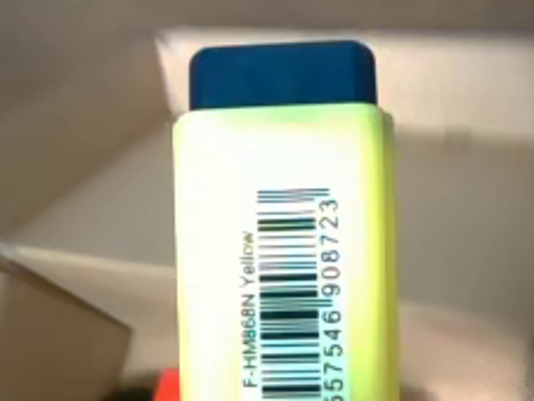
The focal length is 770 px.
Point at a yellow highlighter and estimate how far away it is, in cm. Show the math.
Position in the image: (282, 133)
Endpoints: (183, 398), (398, 392)
Size in pixels = √((398 − 183)² + (398 − 392)²) = 215 px
Actual size ≈ 2.2 cm
Distance from the camera = focal length × actual size / size in pixels = 770 × 2.2 / 215 = 7.9 cm
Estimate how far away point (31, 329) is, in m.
0.29
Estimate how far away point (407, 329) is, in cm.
23.7
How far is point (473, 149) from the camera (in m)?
0.32
